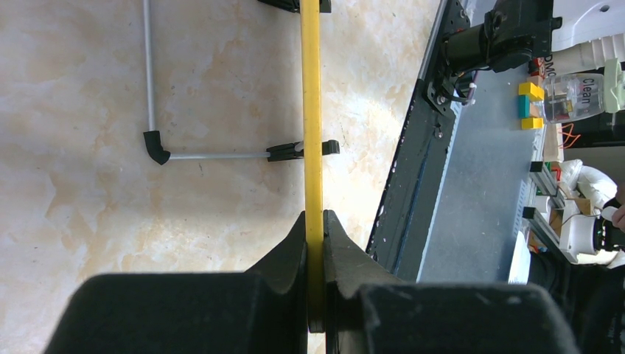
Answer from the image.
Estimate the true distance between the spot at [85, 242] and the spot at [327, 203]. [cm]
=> Around 22.1 centimeters.
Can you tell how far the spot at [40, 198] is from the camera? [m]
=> Estimated at 0.195 meters.
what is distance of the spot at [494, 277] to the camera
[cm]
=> Close to 66.9 centimeters.
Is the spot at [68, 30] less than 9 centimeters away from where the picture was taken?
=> No.
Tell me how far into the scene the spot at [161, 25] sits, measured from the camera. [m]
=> Close to 0.239 meters.
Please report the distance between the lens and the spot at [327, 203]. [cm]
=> I'd estimate 35.5 centimeters.
